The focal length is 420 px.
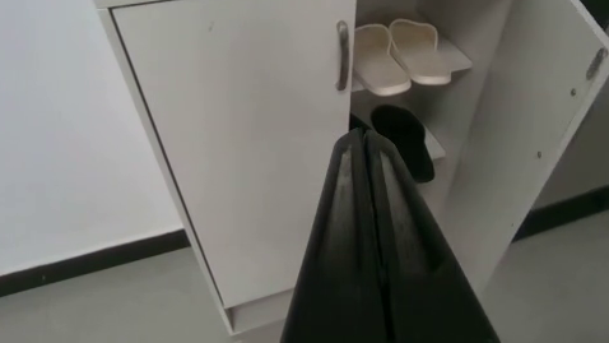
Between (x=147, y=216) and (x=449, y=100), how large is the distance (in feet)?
2.162

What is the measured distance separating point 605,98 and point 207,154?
0.658m

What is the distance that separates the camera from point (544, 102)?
50.7 cm

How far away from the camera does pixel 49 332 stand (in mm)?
905

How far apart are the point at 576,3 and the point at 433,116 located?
1.158 feet

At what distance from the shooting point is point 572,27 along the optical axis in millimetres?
437

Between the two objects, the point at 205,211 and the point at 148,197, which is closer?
the point at 205,211

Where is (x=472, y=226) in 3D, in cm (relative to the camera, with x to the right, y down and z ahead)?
(30.8, 10.1, 75.4)

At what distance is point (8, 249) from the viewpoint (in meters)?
0.877

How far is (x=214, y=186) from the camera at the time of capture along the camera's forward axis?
1.772 ft

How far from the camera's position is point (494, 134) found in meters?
0.619

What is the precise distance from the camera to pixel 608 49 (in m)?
0.404

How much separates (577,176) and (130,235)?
969 millimetres

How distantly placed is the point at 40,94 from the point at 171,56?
0.395 m

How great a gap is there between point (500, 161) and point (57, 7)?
0.675m

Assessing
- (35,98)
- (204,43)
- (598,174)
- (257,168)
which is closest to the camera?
(204,43)

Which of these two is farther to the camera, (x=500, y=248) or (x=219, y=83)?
(x=500, y=248)

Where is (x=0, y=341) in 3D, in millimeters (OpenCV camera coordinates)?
(-618, 345, 897)

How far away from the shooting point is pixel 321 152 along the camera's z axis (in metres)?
0.557

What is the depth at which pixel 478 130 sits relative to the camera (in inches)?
25.87

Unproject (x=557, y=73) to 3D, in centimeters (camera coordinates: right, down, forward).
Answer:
(30.0, -11.7, 47.5)

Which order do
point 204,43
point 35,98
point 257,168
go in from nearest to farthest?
1. point 204,43
2. point 257,168
3. point 35,98

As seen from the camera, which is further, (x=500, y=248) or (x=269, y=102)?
(x=500, y=248)
